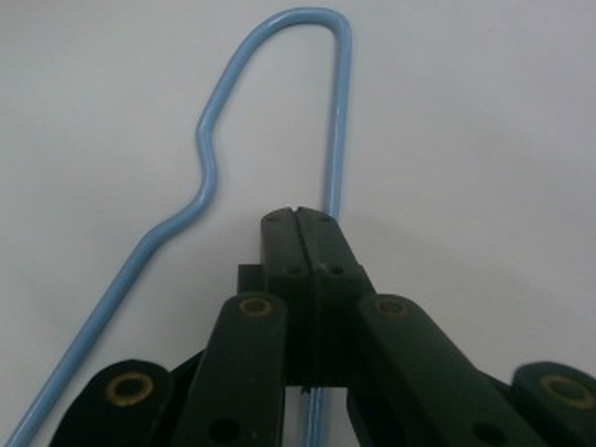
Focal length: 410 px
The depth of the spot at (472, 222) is 11.4 cm.
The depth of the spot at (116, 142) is 11.8 cm.
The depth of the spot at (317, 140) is 11.9 cm.
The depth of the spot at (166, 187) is 11.6 cm.
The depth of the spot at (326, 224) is 9.3 cm.
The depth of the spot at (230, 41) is 12.6 cm.
